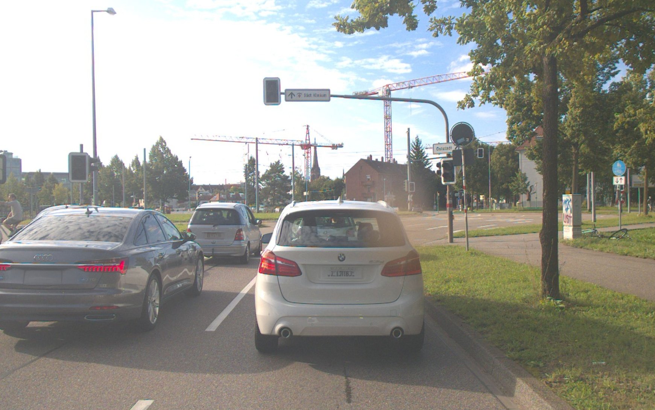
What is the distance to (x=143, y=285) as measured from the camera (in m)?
7.01

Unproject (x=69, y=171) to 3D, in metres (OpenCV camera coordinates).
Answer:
(-8.77, -1.10, 20.71)

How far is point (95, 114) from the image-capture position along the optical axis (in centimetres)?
2665

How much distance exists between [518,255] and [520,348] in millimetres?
10527

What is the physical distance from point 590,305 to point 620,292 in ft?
4.21

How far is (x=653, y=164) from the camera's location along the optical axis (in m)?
37.6

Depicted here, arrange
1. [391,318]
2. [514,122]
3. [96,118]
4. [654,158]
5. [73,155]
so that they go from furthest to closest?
[654,158]
[514,122]
[96,118]
[73,155]
[391,318]

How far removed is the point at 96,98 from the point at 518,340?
2464 centimetres

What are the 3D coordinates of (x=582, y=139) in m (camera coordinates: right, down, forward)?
(14.23, -3.45, 33.83)

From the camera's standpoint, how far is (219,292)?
422 inches

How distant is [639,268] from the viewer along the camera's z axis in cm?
1200

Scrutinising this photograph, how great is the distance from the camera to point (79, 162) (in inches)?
825

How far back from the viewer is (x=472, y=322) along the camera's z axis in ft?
23.6

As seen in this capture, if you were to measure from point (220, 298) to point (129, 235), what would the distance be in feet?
11.2

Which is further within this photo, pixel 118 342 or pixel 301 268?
pixel 118 342

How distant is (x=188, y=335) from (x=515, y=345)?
374 cm

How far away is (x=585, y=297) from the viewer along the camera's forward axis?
8.46 meters

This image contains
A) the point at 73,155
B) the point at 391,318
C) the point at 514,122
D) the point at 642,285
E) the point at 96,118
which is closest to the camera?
the point at 391,318

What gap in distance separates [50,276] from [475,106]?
6.54 metres

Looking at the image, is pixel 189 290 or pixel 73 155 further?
pixel 73 155

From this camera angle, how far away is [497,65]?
9.94 metres

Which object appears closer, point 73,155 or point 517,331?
point 517,331

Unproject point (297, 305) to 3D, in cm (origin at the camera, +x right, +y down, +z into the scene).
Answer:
(-29, 91, 582)
